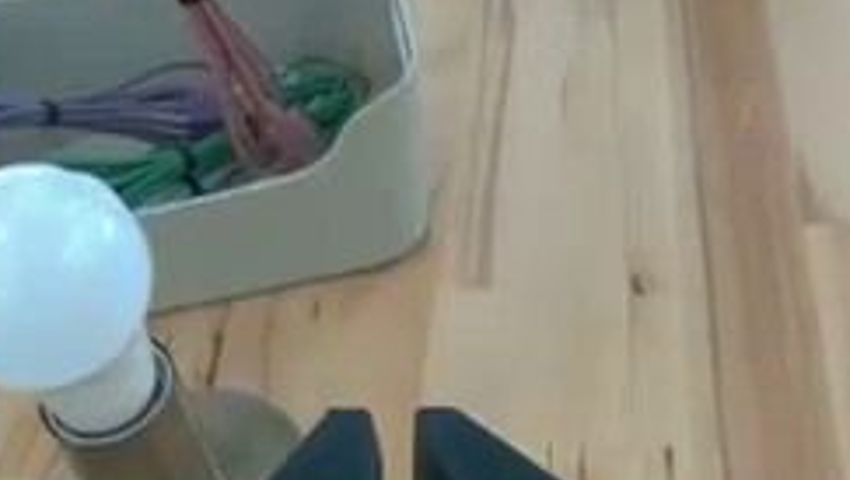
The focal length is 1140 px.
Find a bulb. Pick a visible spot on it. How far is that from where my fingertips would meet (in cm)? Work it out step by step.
Where the fingertips would meet: pixel (399, 469), depth ≈ 11.0 cm
Bulb: pixel (33, 247), depth ≈ 27.1 cm
Ahead = object depth - fingertip depth = 27.1 - 11.0 = 16.1 cm
Right of the fingertips ≈ -7.2 cm
Down from the fingertips ≈ -2.5 cm
Total distance = sqrt(ahead^2 + right^2 + down^2) = sqrt(16.1^2 + (-7.2)^2 + (-2.5)^2) = 17.8 cm
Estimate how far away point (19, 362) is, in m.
0.275
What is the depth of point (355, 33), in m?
0.492
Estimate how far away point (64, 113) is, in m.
0.461
